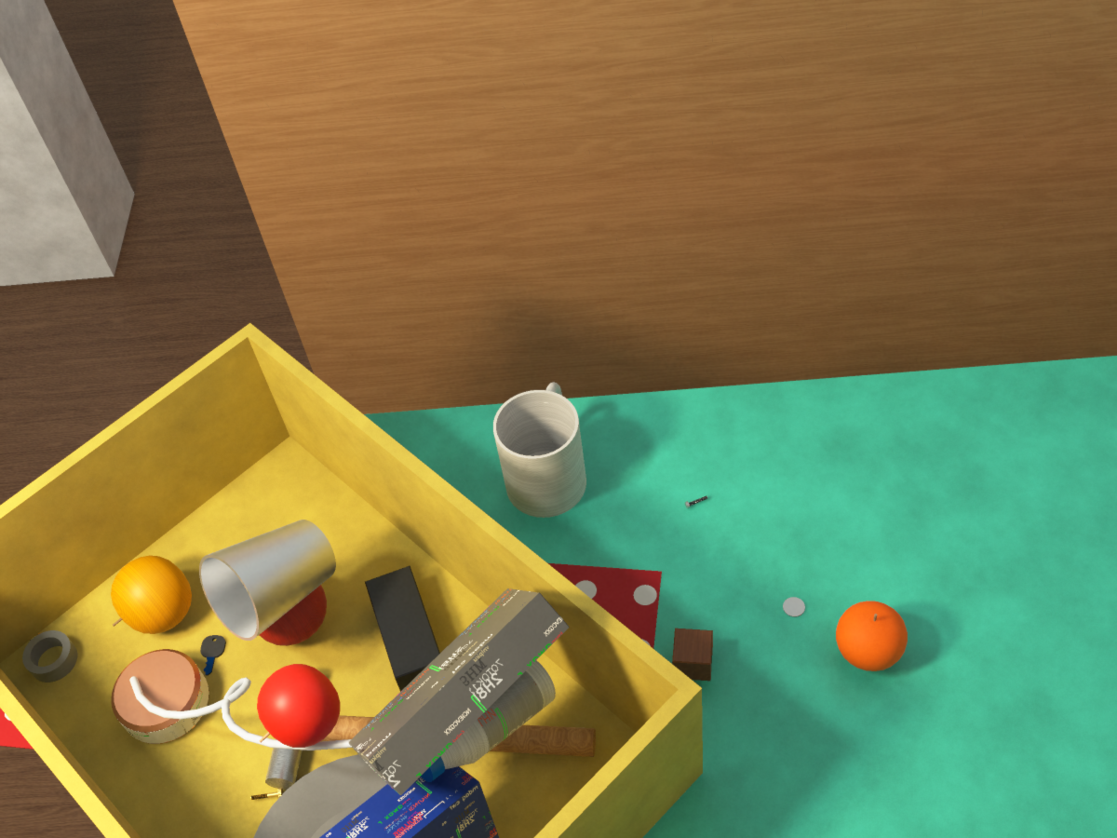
Measured from the camera, the closer of the spot at (43, 458) and the block at (402, 624) is the block at (402, 624).
Measured from the camera, the closer of the box at (458, 687) and the spot at (75, 519) is the box at (458, 687).
Measured from the camera, the closer of the spot at (268, 57) and the cup at (265, 575) is the cup at (265, 575).
The camera sees the spot at (195, 673) at a depth of 1.24 m.
The estimated depth of the spot at (567, 426) from the camera is 1.35 m.
Along the camera's viewing axis, the spot at (189, 416) is 1.32 m out.
